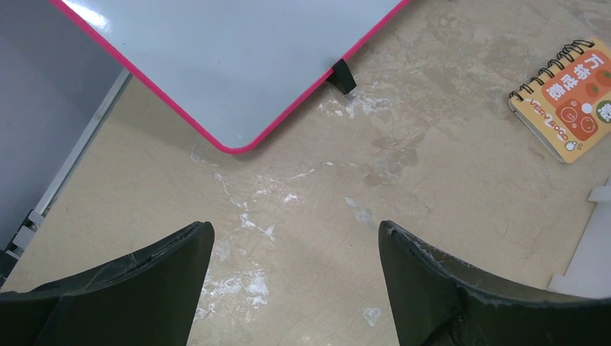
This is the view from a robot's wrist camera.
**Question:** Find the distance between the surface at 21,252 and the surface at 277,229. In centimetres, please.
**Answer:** 29.3 cm

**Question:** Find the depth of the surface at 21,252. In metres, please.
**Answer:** 0.340 m

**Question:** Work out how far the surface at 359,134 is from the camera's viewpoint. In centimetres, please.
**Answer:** 30.9 cm

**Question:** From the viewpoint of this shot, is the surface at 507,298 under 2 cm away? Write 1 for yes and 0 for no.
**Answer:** 0

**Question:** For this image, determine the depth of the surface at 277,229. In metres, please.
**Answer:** 0.302 m

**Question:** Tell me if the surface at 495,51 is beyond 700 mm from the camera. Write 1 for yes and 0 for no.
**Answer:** 0

